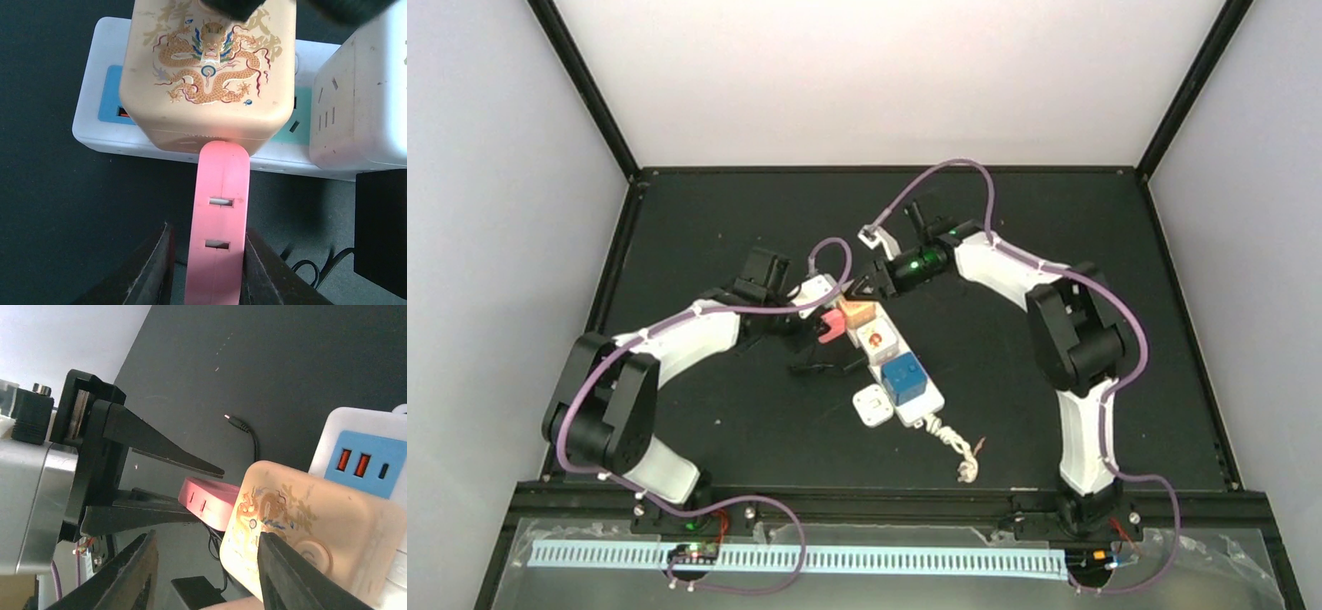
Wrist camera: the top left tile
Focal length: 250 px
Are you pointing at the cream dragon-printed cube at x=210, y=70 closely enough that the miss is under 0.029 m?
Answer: no
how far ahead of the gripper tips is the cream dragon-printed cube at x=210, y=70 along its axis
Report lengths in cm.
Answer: roughly 1.0 cm
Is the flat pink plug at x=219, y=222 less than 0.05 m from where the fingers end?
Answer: yes
